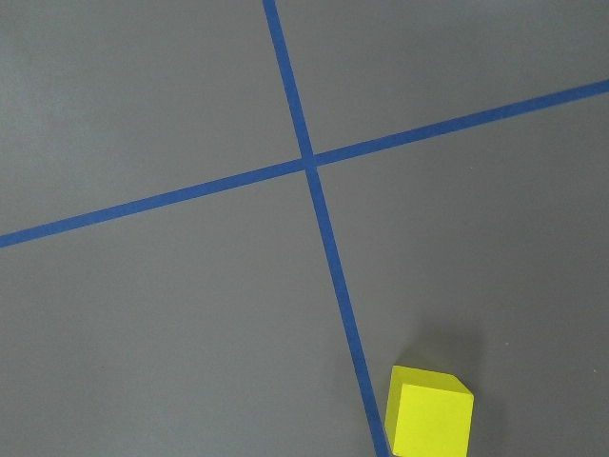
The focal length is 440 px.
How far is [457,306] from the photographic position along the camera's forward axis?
35.8 centimetres

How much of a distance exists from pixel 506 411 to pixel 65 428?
367 millimetres

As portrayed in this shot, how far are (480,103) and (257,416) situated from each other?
0.32 meters

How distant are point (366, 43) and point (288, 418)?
0.32 metres

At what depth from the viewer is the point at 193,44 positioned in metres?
0.38

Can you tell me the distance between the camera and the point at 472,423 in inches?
13.97

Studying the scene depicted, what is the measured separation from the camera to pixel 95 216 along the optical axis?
378 mm

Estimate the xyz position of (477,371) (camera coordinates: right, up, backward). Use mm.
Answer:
(139, -114, -356)

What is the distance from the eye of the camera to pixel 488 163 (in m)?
0.36

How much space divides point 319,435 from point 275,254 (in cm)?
15.2

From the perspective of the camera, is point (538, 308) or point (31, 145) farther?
point (31, 145)

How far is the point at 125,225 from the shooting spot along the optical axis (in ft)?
1.23

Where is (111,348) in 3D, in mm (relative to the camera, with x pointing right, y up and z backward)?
(-163, -100, -374)

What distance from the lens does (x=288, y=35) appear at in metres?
0.37

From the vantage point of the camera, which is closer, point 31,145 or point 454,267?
point 454,267

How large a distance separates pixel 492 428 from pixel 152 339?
0.943 feet

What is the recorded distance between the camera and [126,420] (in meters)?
0.37

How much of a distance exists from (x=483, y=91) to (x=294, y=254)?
205mm

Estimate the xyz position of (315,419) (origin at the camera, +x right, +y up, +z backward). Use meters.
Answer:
(0.009, -0.155, -0.362)

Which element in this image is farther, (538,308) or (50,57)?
(50,57)

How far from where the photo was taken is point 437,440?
30.7 centimetres
